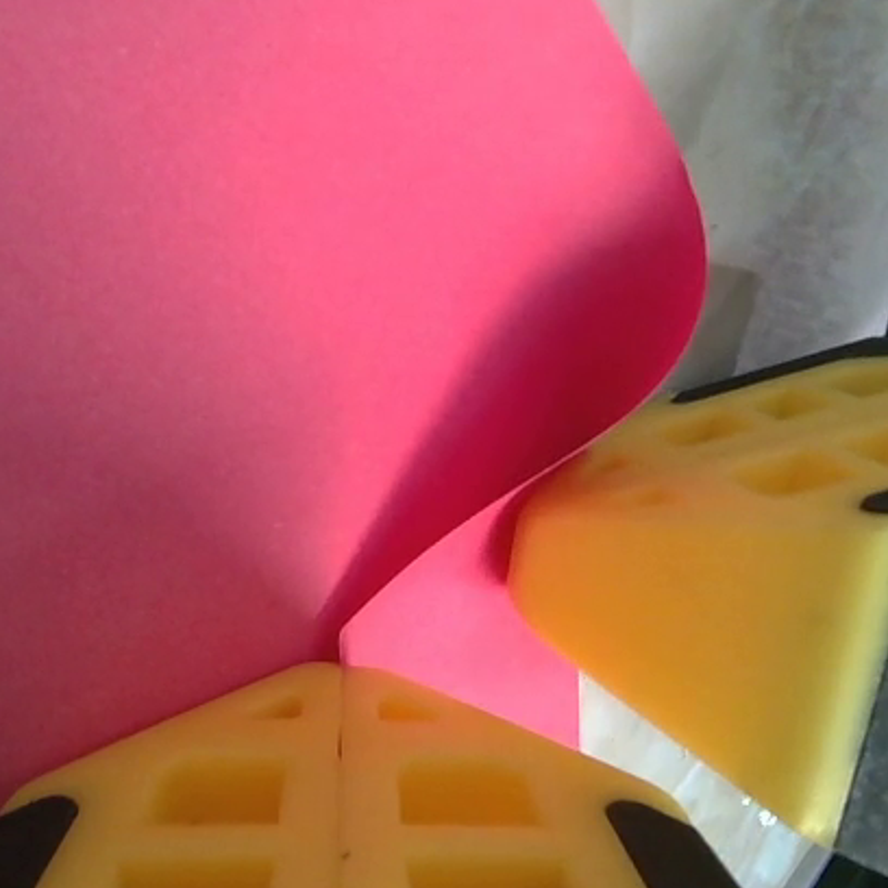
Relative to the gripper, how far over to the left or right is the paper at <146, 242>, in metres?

Approximately 0.015 meters to the left.

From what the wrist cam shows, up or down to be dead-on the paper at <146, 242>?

Up, in the camera frame.

